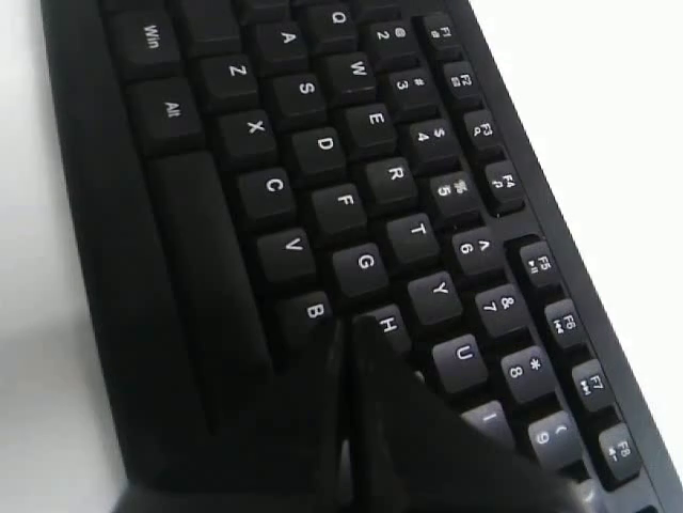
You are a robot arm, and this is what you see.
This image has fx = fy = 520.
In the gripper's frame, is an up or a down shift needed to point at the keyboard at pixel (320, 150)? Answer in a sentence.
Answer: The gripper should go up.
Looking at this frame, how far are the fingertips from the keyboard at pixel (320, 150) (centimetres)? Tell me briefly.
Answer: Around 7.1 cm to the keyboard at pixel (320, 150).
